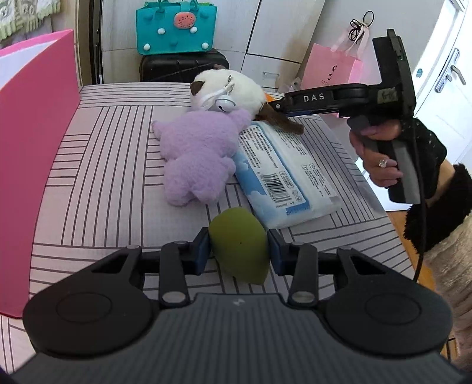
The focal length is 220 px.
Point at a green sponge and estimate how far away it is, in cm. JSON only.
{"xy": [239, 242], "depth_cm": 13.1}
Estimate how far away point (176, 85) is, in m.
0.317
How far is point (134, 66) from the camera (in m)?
0.852
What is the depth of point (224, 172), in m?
0.181
